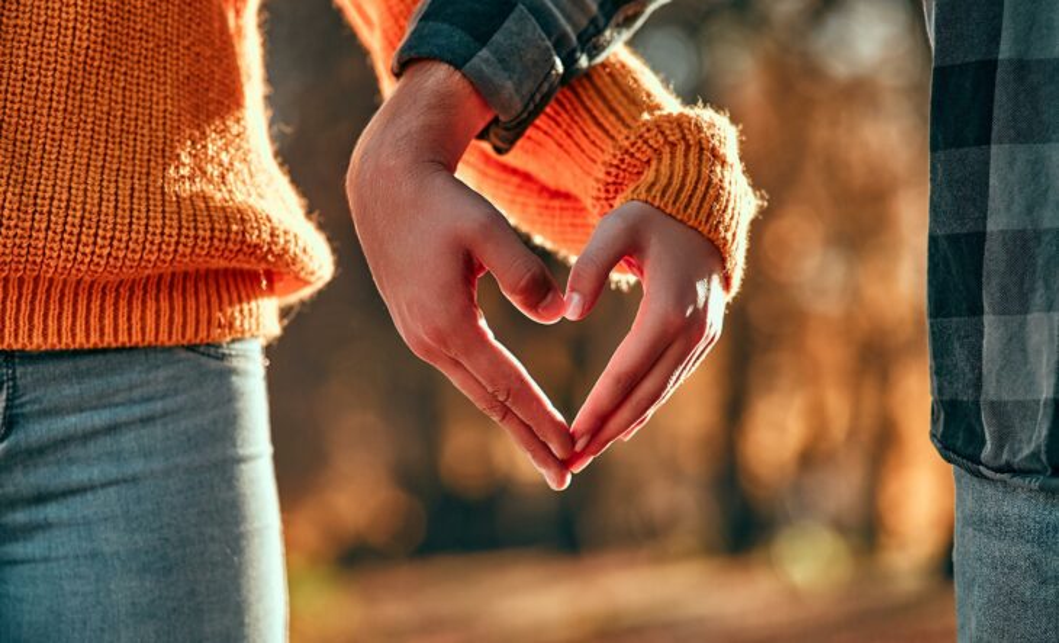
Seen from the camera, the ribbed cuff at (686, 179) lies at a depth of 77.9 cm.
Along the camera's viewing axis, pixel (13, 343) is 79.5 cm out.
Pixel (623, 173) has a depth from the camera of 82.9 cm.
The distance between the lens and pixel (437, 317) is 74.3 cm.
From the viewpoint of this photo, pixel (122, 305) is 81.4 cm away.
